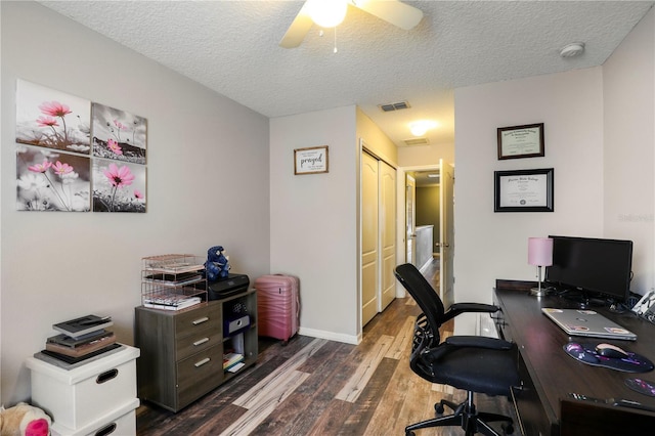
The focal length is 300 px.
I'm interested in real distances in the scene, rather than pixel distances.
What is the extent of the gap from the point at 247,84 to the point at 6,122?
1593 millimetres

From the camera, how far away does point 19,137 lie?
5.08ft

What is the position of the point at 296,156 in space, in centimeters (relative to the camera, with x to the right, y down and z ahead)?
(-35, -70, 335)

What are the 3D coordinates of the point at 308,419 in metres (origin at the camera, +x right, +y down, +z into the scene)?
(-0.12, 1.30, 1.93)

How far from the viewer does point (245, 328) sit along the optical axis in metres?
2.54

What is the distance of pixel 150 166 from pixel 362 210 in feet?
6.75

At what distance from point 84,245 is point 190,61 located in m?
1.47

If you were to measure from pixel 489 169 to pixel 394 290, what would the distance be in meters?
2.74

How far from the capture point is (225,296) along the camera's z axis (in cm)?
232

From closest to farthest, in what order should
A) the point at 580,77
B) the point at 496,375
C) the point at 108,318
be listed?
the point at 496,375 < the point at 108,318 < the point at 580,77

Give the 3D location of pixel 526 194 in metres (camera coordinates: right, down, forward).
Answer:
(1.65, -0.19, 2.47)

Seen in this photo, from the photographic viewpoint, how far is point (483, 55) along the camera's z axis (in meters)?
2.16

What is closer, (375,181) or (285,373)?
(285,373)

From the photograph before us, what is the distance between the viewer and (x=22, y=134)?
155cm

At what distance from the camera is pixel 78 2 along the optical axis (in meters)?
1.64

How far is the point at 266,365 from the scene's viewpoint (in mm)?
2631

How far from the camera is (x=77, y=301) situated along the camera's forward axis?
178 centimetres

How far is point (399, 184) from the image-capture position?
15.5 feet

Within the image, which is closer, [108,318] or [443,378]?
[443,378]

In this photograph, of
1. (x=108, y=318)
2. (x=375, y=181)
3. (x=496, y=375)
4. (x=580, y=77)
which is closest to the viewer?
(x=496, y=375)

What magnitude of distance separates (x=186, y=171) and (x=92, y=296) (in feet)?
3.67

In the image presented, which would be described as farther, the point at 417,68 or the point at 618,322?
the point at 417,68

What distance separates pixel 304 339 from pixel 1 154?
2.75 metres
